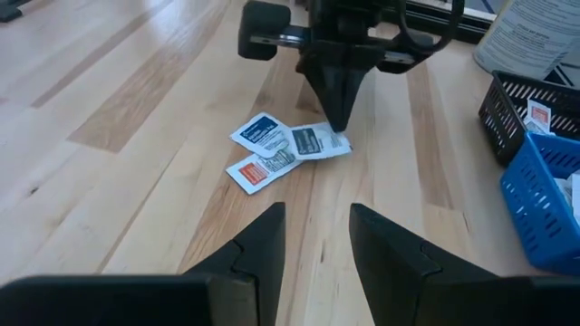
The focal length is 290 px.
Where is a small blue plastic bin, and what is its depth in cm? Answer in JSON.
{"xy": [556, 226], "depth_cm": 20.9}
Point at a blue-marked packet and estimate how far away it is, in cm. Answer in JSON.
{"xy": [260, 135], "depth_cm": 28.3}
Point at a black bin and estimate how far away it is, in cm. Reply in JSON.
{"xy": [546, 93], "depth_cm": 33.6}
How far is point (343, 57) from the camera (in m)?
0.263
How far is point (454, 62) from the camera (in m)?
0.445
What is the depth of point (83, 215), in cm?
20.6
